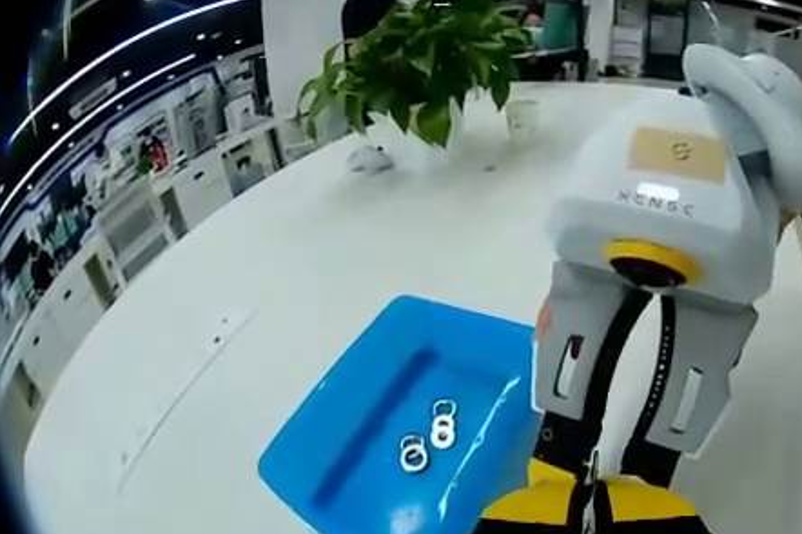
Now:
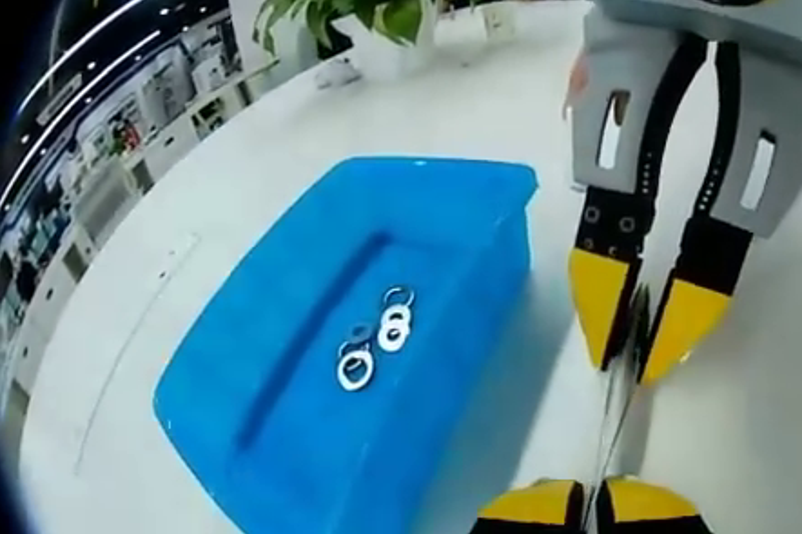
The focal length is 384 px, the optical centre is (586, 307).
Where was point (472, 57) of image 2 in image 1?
[496, 158]
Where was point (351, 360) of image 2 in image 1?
[410, 451]
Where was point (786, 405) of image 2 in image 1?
[713, 501]
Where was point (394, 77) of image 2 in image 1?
[424, 171]
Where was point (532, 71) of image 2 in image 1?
[548, 185]
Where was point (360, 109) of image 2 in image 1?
[395, 208]
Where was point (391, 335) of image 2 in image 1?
[440, 436]
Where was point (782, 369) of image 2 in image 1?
[715, 475]
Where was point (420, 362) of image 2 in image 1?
[472, 469]
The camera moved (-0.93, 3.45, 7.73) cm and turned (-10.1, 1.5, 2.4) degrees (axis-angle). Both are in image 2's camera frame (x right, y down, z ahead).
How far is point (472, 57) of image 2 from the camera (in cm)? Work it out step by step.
Match in image 1: (496, 158)
Lens distortion: too large to triangulate
Depth ≈ 50.9 cm
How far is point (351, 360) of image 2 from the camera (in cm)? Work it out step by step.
Match in image 1: (410, 451)
Lens distortion: too large to triangulate
Depth ≈ 14.8 cm
